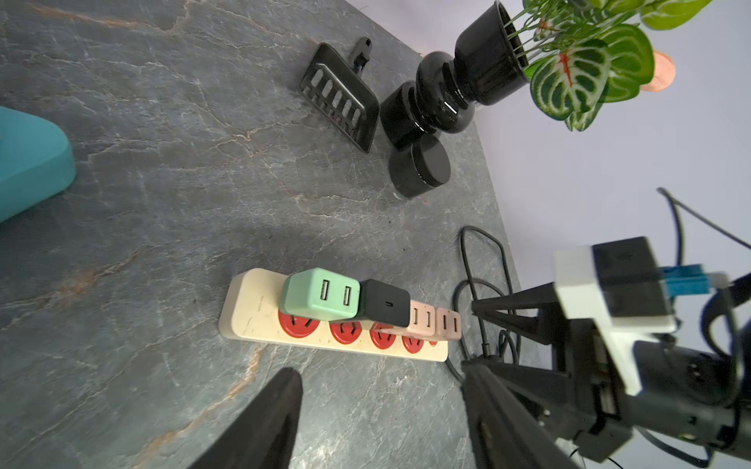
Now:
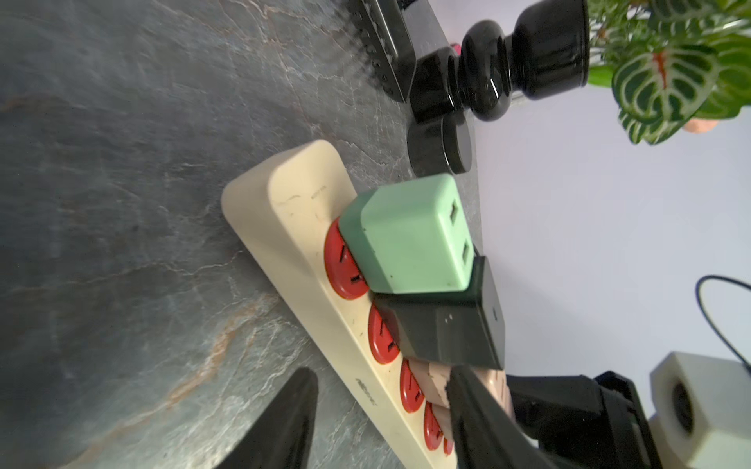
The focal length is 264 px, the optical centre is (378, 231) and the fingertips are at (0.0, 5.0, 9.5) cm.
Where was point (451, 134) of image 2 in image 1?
[421, 158]
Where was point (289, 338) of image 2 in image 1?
[302, 349]
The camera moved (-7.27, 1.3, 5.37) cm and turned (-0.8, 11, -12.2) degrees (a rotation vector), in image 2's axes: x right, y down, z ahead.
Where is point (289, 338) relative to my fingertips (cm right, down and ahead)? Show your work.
Match in image 1: (302, 349)
Lens distortion: small
Corrected for the turn = (302, 349) rotated by (0.8, -11, 12.2) degrees = (218, 329)
Shift in x = 218 - 289 = -71 px
Pixels from centre = 218 - 378 = -160 px
Depth = (focal length · move right - pixels from centre · move ahead) / shift = (264 · (-7.27) - (-160) · 5.37) / (-71) = (-1919.28 - (-859.2)) / (-71) = -1060.08 / (-71) = 14.9 cm
Right of the camera ≈ -5.1 cm
Down from the camera ≈ 5.7 cm
Offset = (right, down, depth) - fingertips = (-5.1, 5.7, 14.9) - (0.0, 5.0, 9.5) = (-5.1, 0.7, 5.4) cm
If I closed now, would that point be between the fingertips? no
